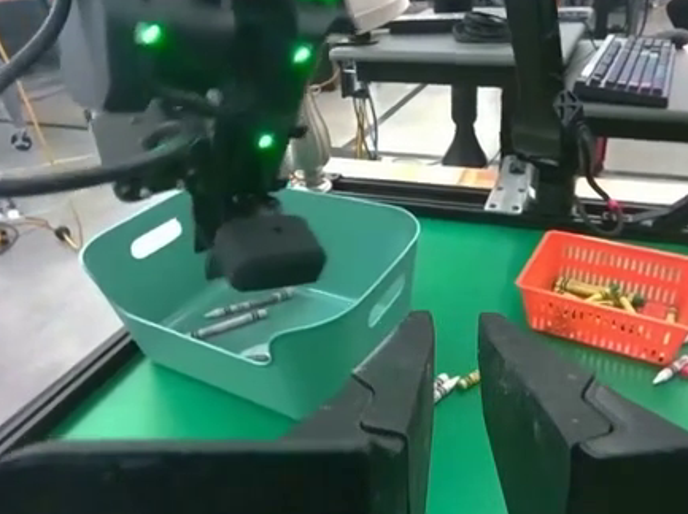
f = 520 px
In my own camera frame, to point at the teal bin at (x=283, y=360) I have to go down.
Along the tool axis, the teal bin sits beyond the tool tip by 8.5in.
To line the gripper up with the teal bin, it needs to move 3.9in to the left.
